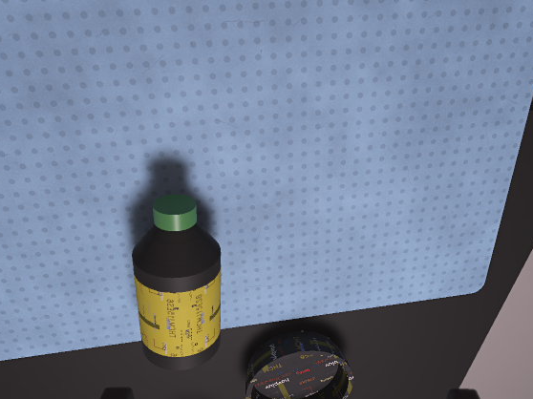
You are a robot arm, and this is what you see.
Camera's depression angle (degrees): 60
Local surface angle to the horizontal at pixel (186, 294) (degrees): 11
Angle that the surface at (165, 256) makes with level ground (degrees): 40
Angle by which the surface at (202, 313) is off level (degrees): 33
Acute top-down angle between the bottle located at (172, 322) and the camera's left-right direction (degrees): 87
